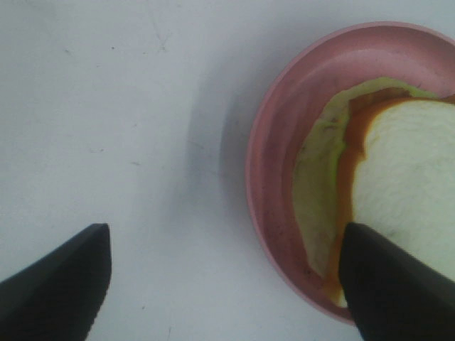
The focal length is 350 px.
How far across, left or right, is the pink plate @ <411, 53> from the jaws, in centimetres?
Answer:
Should be 13.6 centimetres to the right.
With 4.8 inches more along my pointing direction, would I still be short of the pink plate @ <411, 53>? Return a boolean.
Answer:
True
